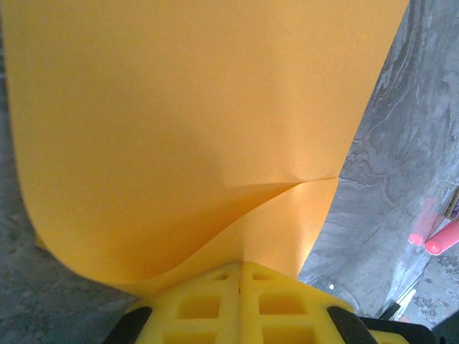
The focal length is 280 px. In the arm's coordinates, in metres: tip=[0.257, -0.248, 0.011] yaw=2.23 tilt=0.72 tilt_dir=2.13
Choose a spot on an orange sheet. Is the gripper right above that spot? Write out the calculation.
Orange sheet: at (183, 129)
Going straight down, the gripper lands at: (234, 276)
Error right in the image ≈ -0.014 m
Error up in the image ≈ 0.055 m
Image right, in the arm's axes = (cos(yaw), sin(yaw)) = (cos(2.23), sin(2.23)) = (-0.612, 0.790)
Image up, in the arm's axes = (-sin(yaw), cos(yaw)) = (-0.790, -0.612)
Move = error right × image right + error up × image up = -0.014 × (-0.612, 0.790) + 0.055 × (-0.790, -0.612) = (-0.035, -0.045) m
Target = tip + move = (0.257, -0.248) + (-0.035, -0.045) = (0.222, -0.293) m
Distance to move = √((-0.035)² + (-0.045)²) = 0.057 m
Lined up (within 0.02 m)? 0.057 ≥ 0.02, so no
